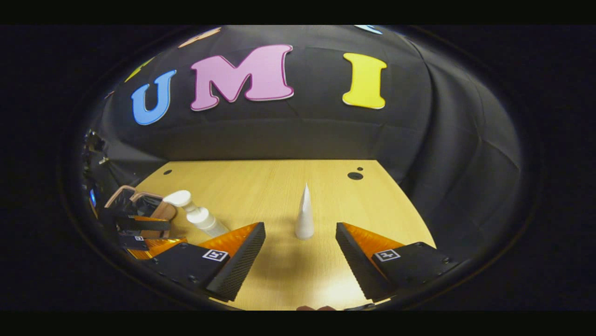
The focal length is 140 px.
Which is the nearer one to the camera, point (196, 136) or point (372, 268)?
point (372, 268)

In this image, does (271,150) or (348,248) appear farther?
(271,150)

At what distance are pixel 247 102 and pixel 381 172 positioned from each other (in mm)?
584

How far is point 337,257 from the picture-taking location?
22.9 centimetres

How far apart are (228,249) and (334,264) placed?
22.1 cm

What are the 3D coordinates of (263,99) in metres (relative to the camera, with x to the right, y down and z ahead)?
(-0.115, -0.295, 0.377)

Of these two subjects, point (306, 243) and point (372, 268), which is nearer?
point (372, 268)

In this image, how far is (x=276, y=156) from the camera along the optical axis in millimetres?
568

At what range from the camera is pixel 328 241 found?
268mm

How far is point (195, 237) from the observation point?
25.2 cm

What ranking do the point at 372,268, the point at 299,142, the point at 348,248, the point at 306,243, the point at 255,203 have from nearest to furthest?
the point at 372,268
the point at 348,248
the point at 306,243
the point at 255,203
the point at 299,142

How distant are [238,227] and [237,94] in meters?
0.457

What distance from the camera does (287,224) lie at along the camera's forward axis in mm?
313

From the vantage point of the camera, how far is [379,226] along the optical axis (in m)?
0.285

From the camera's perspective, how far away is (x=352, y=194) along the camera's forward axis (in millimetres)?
395

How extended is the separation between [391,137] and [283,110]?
46.3 centimetres

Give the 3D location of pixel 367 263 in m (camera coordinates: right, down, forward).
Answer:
(0.045, 0.062, 0.065)

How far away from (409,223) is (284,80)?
1.975 ft

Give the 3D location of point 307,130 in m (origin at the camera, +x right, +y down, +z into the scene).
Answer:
(0.033, -0.197, 0.482)

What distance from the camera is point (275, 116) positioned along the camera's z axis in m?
0.434

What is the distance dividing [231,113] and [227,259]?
504mm

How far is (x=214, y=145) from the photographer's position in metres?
0.505

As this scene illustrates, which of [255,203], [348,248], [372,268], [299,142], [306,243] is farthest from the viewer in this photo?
[299,142]
